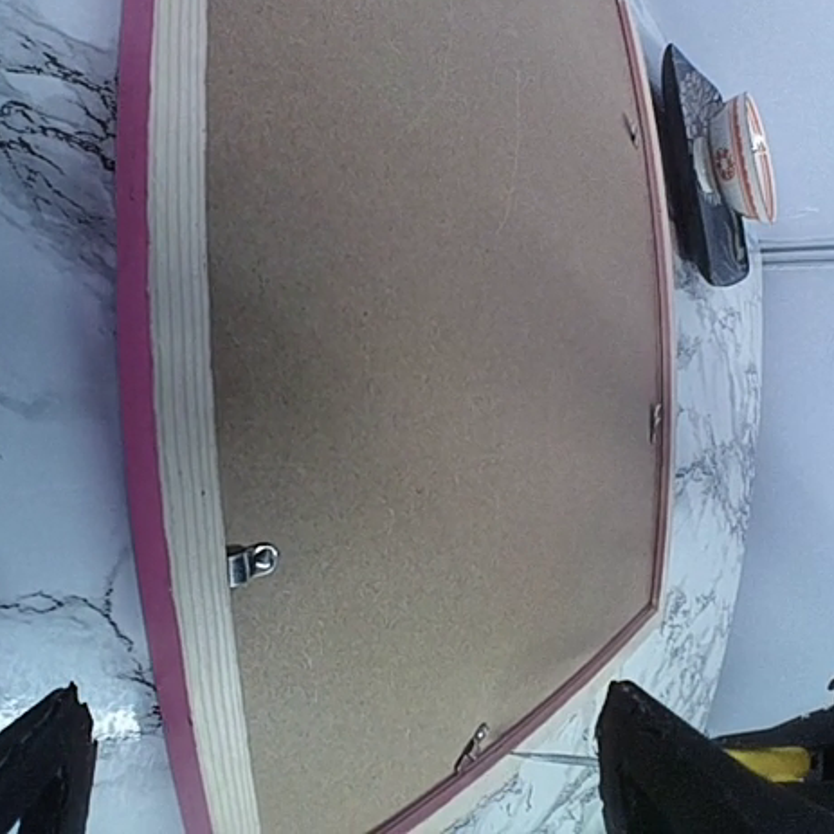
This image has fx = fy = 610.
Q1. In image coordinates, is the small metal clip located at (x=247, y=562) located right or left of the brown backing board located at (x=440, y=375)?
A. left
B. right
A1. A

Q2. To be placed on the small metal clip located at (x=247, y=562), does the brown backing board located at (x=440, y=375) have to go down or up in the frame?
A. up
B. down
A2. B

